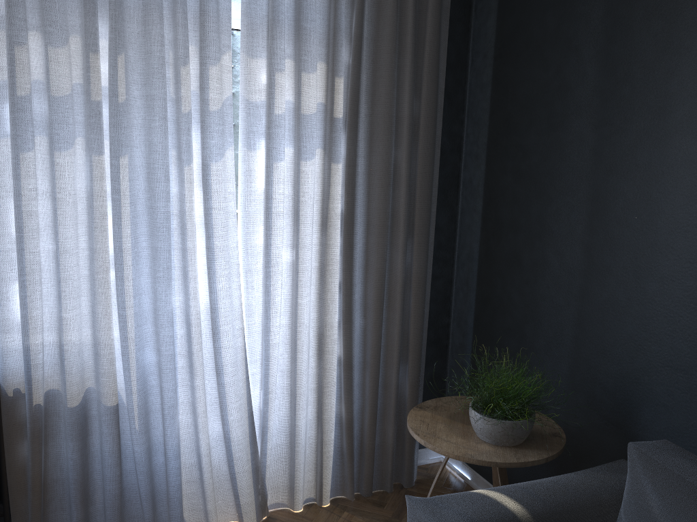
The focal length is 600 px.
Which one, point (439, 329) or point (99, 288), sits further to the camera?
point (439, 329)

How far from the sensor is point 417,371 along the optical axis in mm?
2896

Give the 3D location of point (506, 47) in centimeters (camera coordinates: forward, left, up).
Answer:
(270, -71, 100)

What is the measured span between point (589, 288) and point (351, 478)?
4.59 ft

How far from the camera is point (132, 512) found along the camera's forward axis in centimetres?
248

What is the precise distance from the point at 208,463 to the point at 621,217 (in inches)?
73.8

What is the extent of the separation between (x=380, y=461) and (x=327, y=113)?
1.66 meters

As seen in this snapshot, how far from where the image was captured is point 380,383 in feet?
9.38

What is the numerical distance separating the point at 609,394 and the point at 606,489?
0.42m

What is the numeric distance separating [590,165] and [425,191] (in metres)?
0.73

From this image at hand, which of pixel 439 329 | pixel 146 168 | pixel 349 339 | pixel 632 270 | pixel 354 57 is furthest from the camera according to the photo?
pixel 439 329

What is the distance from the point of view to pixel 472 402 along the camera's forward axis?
226 centimetres

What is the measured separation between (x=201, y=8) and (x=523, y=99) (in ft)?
4.51

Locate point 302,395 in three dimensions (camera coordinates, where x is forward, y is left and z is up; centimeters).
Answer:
(267, 20, -56)

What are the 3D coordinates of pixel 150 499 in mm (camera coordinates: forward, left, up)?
(2451, 803, -930)

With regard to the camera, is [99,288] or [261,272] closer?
[99,288]

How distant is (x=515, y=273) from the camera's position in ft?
8.86

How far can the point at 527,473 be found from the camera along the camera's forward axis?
105 inches

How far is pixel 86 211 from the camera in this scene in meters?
2.23

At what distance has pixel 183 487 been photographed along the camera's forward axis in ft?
8.26

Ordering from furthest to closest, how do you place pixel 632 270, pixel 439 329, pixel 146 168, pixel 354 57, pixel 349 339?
1. pixel 439 329
2. pixel 349 339
3. pixel 354 57
4. pixel 146 168
5. pixel 632 270

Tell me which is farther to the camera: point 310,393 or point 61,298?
point 310,393

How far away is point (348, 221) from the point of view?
8.56 ft
